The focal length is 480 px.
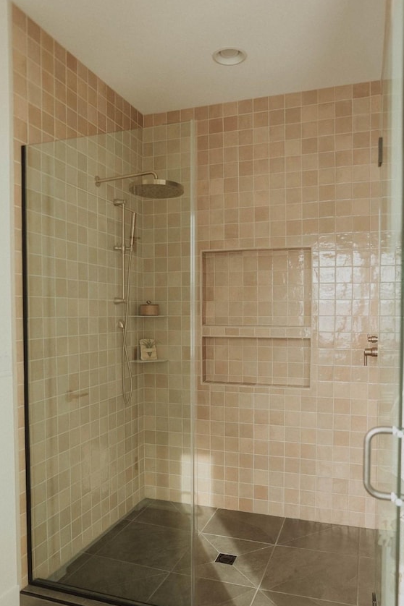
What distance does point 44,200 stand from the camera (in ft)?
7.87

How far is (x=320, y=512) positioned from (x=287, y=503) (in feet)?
0.74

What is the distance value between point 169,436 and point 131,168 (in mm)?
1233

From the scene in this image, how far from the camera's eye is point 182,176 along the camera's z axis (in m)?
2.16

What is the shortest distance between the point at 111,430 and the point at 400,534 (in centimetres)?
149

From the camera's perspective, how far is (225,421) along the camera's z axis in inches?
135

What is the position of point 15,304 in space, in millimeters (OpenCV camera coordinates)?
(-901, 9, 2309)

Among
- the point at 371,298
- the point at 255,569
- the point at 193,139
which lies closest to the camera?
the point at 193,139

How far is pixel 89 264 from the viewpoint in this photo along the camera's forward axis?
92.6 inches

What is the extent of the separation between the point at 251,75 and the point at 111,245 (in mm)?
1591

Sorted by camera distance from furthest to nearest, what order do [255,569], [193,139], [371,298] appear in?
[371,298] > [255,569] > [193,139]

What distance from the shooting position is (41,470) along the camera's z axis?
2.36 metres

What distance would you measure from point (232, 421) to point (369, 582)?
4.25ft

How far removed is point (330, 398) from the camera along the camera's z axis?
3.19 m

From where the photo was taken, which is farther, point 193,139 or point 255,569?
point 255,569

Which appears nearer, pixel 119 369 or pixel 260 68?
pixel 119 369

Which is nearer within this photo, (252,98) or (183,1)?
(183,1)

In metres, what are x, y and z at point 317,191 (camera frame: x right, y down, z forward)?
(0.77, -0.75, 3.26)

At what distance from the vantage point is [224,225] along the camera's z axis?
136 inches

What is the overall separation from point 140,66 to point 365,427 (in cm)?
265

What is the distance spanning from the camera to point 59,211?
7.89ft

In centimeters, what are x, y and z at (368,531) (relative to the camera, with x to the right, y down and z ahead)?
(106, 146, 305)

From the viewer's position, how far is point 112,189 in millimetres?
2291
